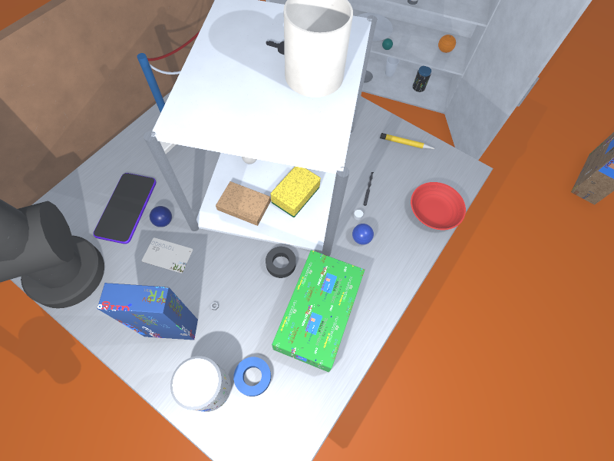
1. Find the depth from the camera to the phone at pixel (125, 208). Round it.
32 inches
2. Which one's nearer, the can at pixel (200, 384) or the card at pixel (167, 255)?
the can
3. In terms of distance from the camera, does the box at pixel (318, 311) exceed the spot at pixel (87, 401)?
no
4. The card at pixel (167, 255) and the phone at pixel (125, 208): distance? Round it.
6 inches
